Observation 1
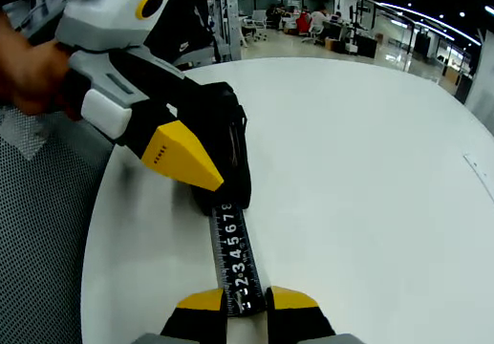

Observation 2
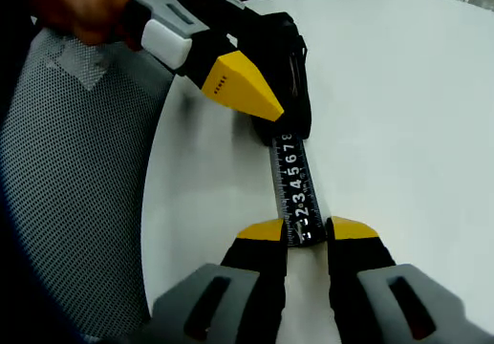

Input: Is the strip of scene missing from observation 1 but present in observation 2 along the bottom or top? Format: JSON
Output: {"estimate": "bottom"}
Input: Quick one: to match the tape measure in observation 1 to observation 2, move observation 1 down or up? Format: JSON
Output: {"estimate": "up"}
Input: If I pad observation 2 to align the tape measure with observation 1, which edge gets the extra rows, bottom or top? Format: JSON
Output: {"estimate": "top"}
